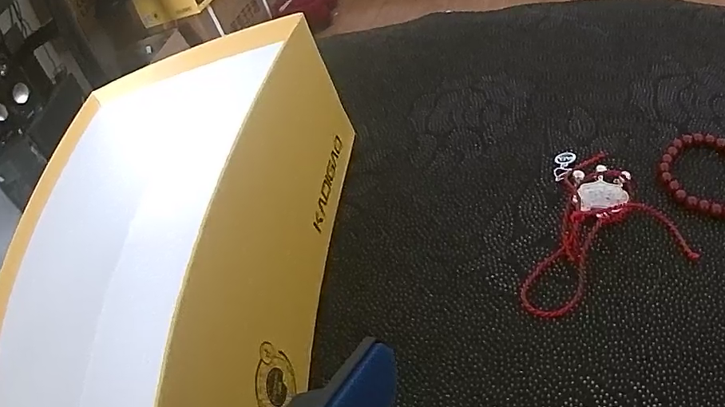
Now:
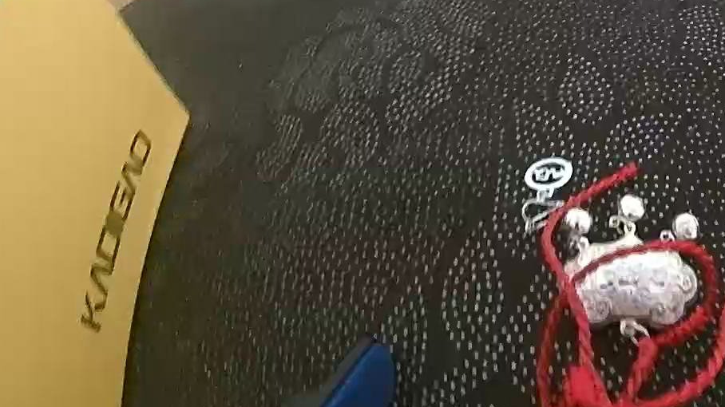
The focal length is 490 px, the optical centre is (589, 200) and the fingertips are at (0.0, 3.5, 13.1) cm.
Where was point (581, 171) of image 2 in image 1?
[579, 157]
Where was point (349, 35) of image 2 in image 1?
[453, 94]
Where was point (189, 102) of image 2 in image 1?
[354, 123]
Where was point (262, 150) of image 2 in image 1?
[412, 151]
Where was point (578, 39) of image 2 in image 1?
[577, 99]
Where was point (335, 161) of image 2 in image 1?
[459, 156]
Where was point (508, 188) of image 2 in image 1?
[547, 165]
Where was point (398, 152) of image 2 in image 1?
[493, 152]
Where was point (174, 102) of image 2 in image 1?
[348, 121]
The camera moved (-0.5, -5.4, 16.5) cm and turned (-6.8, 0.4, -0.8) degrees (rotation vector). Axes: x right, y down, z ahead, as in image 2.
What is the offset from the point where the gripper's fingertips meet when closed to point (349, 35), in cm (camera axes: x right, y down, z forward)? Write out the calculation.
Match in image 1: (453, 94)
Lens distortion: too large to triangulate
Estimated depth ≈ 17.5 cm
Right of the camera ≈ -9.8 cm
Down from the camera ≈ -6.7 cm
From the fingertips = (right, down, depth) - fingertips = (-9.8, -6.7, 17.5) - (0.0, 3.5, 13.1) = (-9.8, -10.2, 4.4) cm
Would the fingertips close on that exact spot? no
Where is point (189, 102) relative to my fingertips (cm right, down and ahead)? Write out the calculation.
Match in image 1: (354, 123)
Lens distortion: too large to triangulate
Estimated depth ≈ 16.2 cm
Right of the camera ≈ -17.9 cm
Down from the camera ≈ -4.4 cm
From the fingertips = (right, down, depth) - fingertips = (-17.9, -4.4, 16.2) - (0.0, 3.5, 13.1) = (-17.9, -7.9, 3.1) cm
Would the fingertips close on that exact spot? no
